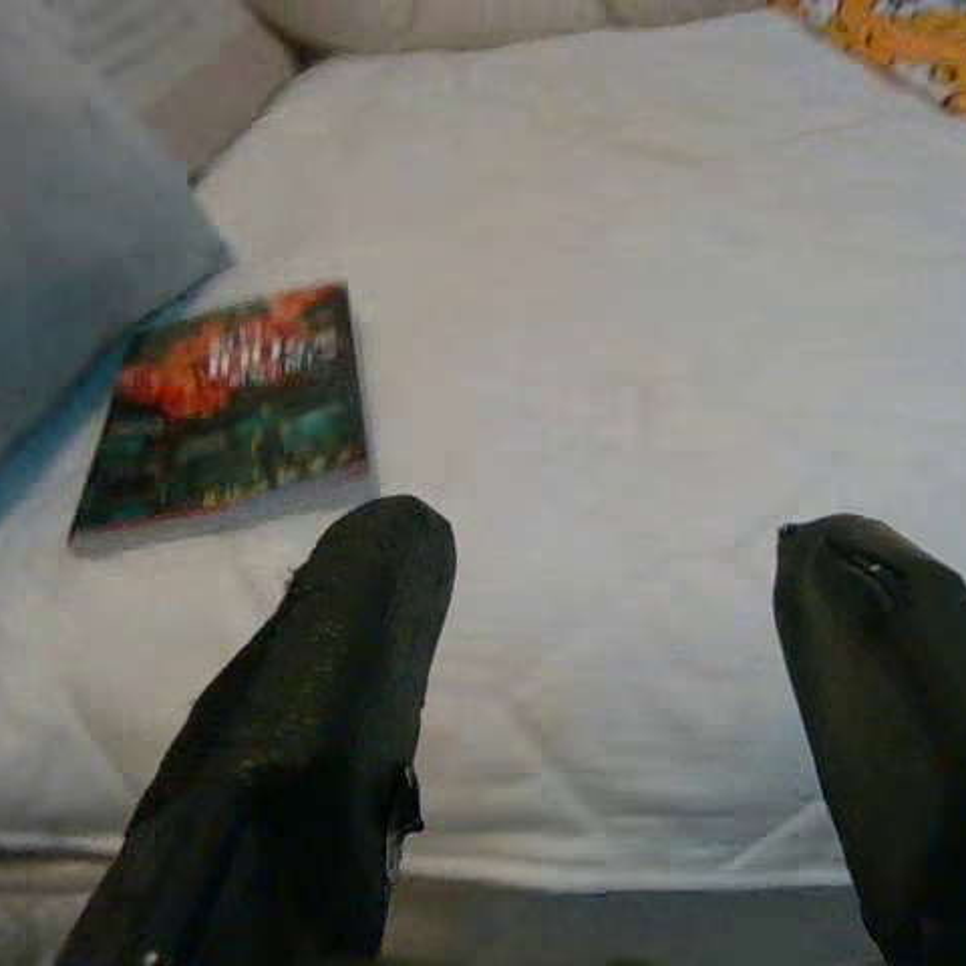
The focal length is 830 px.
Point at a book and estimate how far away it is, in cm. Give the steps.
Position in the image: (220, 409)
Edge pixels: (96, 446), (359, 385)
Apparent size = sqrt((359 - 96)^2 + (446 - 385)^2) = 270 px
Actual size ≈ 14.1 cm
Depth = focal length * actual size / apparent size = 830 * 14.1 / 270 = 43.3 cm
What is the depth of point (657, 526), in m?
0.380
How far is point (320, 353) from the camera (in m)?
0.478
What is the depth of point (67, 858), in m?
0.352
